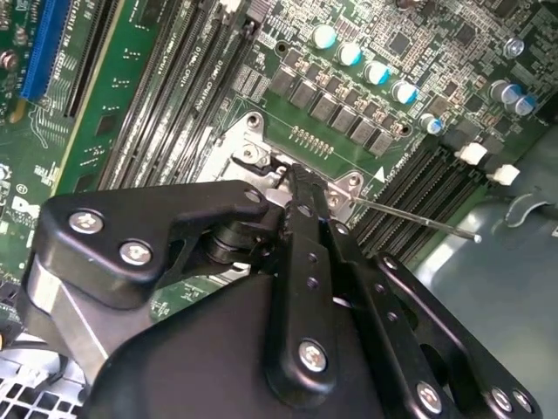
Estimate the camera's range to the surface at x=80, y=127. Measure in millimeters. 123
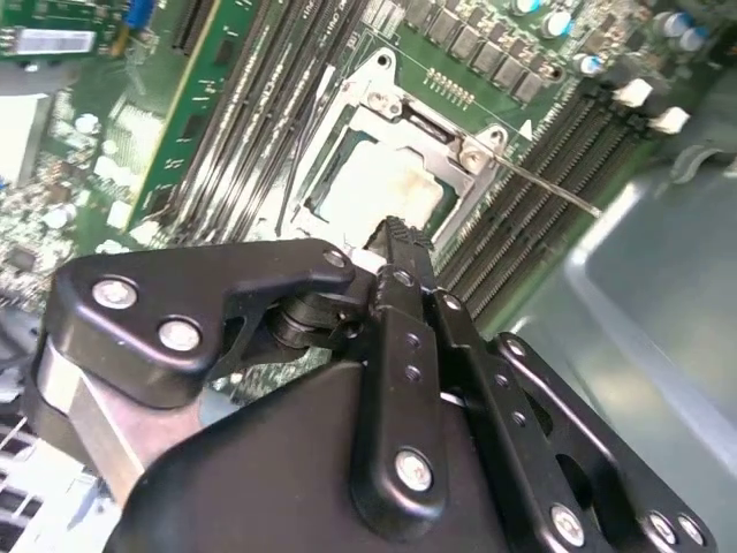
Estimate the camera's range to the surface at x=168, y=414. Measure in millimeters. 68
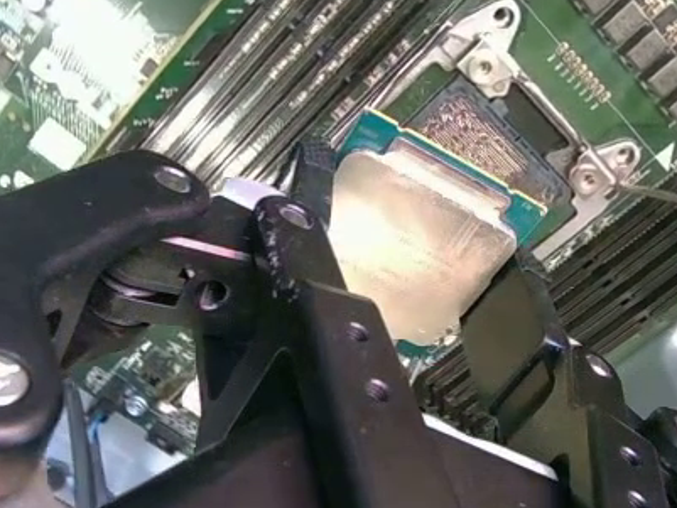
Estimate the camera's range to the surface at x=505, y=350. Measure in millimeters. 133
